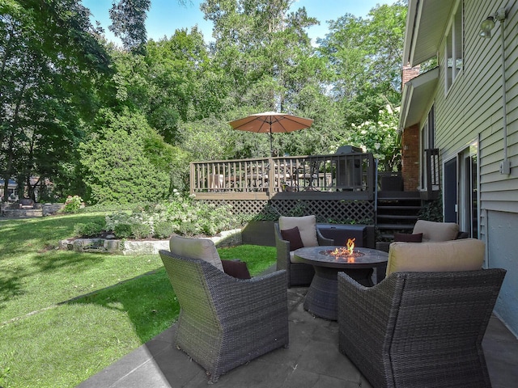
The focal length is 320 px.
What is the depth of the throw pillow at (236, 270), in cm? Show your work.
Opposite edges: (221, 259), (250, 277)
Physical size ≈ 28.3 cm
Size in pixels = √((250 - 221)² + (277 - 259)²) = 34 px
Distance = focal length × physical size / size in pixels = 320 × 28.3 / 34 = 266.4 cm
